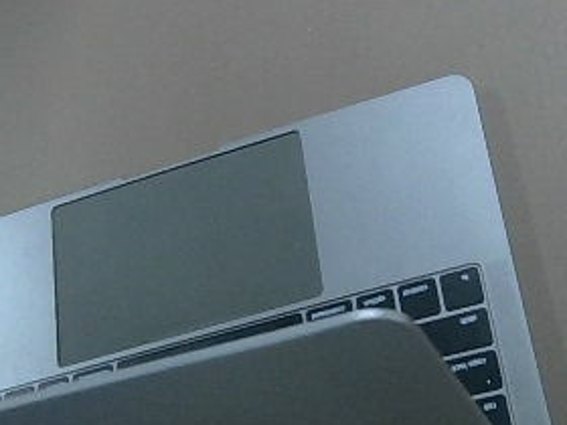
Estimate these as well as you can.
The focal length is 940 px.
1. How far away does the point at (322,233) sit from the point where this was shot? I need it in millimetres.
~423 millimetres
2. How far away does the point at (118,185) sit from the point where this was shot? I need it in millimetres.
~479 millimetres
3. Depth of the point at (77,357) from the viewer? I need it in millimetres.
~453 millimetres
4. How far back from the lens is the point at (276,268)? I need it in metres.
~0.43 metres
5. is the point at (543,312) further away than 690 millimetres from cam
No
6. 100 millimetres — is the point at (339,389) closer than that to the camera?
No
